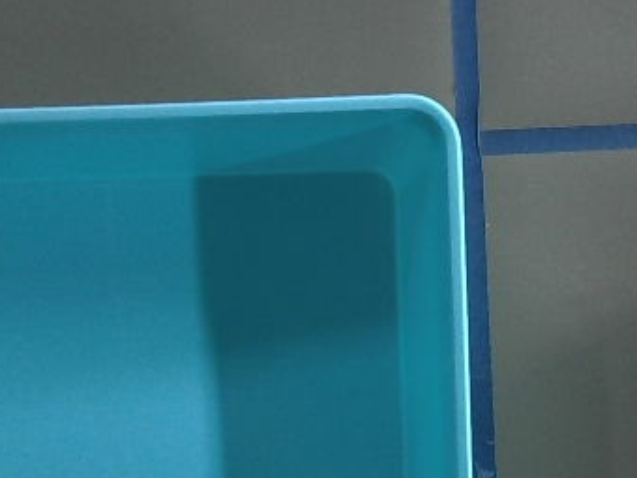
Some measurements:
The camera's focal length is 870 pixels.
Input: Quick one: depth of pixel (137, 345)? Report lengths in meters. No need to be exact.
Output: 0.34 m
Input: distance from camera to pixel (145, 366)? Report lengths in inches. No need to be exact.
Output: 14 in
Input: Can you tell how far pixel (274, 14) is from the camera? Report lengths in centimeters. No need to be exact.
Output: 35 cm
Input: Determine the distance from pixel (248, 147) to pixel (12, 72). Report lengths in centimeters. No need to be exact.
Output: 11 cm
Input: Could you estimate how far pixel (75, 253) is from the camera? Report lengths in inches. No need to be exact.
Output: 14 in
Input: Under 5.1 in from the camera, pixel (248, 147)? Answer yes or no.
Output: no
